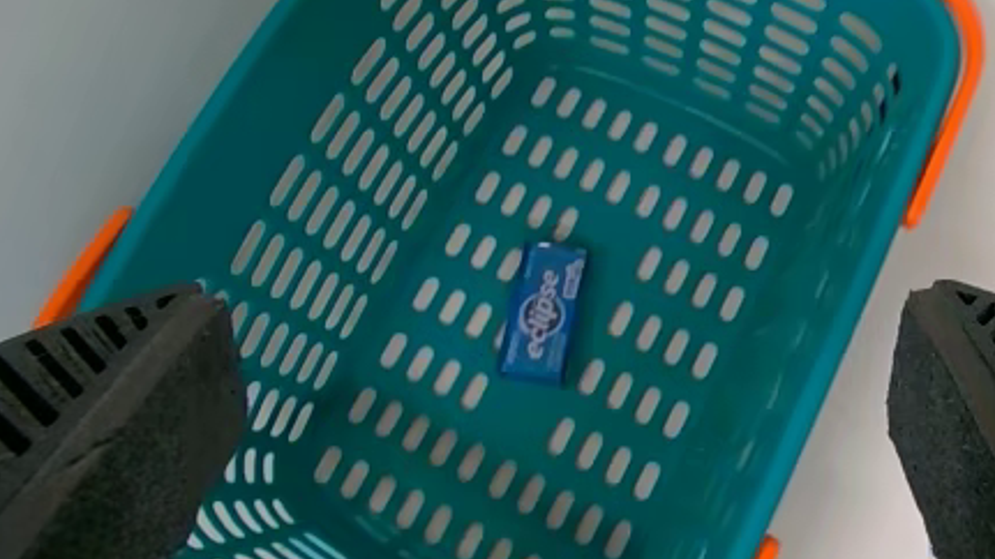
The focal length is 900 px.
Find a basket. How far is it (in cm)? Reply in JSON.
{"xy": [562, 24], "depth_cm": 53.8}
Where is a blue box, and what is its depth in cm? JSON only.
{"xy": [545, 294], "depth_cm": 50.5}
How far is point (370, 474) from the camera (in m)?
0.499
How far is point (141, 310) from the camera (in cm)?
10.6
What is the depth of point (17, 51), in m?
0.471
